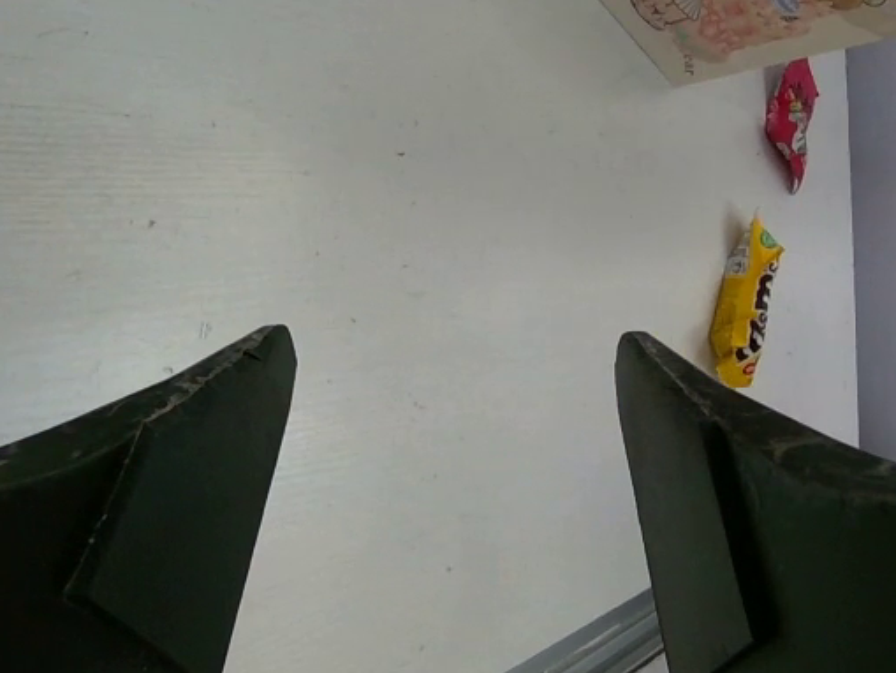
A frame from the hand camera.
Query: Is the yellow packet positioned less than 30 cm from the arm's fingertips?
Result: Nope.
